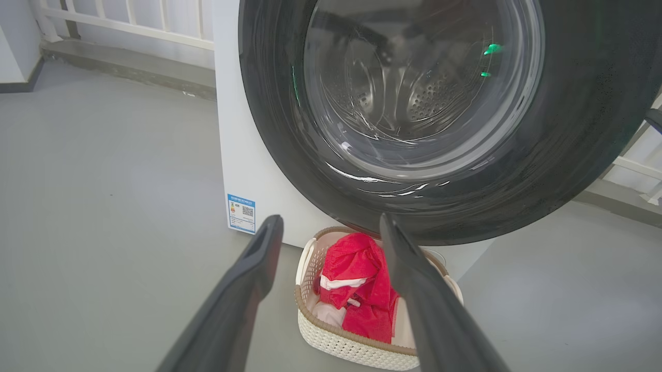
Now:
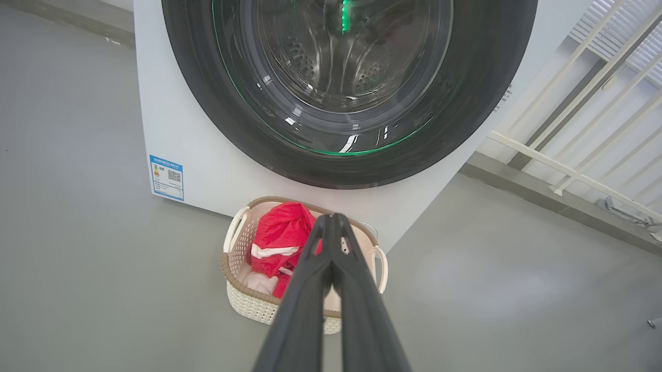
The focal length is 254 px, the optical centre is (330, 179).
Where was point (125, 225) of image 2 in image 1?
[205, 256]
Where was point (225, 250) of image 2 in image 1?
[297, 282]
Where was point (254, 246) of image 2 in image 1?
[323, 277]
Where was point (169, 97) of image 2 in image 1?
[241, 142]
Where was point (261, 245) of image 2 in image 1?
[330, 276]
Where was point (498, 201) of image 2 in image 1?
[580, 217]
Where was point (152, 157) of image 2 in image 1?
[229, 195]
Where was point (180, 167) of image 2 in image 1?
[253, 203]
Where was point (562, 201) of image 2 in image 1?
[658, 211]
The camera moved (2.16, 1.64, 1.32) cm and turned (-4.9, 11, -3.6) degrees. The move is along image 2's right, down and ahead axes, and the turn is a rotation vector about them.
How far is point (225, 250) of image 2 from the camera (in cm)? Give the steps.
In image 1: (297, 282)
Lens distortion: small
Without the rotation = (297, 282) rotated by (4.9, -11, 3.6) degrees = (241, 258)
Disparity in x = 241 - 225 = 16 px
Pixels from centre = 241 - 330 = -89 px
Depth = (focal length × move right - pixels from centre × move ahead) / disparity = (254 × 2.16 - (-89) × 1.32) / 16 = (548.64 - (-117.48)) / 16 = 666.12 / 16 = 41.6 cm
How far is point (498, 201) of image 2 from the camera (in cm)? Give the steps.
In image 1: (580, 217)
Lens distortion: too large to triangulate
Depth ≈ 122.9 cm
